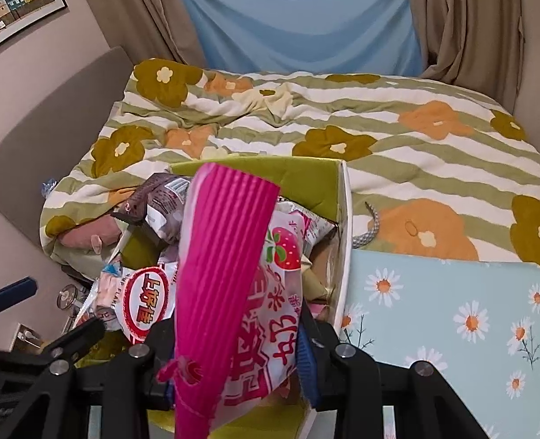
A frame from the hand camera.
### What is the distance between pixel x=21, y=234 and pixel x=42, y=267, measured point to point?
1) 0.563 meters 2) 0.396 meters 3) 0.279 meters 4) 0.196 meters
4)

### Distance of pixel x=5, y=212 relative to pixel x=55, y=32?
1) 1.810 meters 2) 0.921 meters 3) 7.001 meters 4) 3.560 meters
2)

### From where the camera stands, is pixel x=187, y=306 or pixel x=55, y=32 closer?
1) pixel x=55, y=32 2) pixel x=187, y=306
2)

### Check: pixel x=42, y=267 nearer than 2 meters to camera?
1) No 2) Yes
2)

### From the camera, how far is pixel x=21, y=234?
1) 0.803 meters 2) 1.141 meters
1)

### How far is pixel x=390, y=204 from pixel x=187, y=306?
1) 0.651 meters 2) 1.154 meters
1)

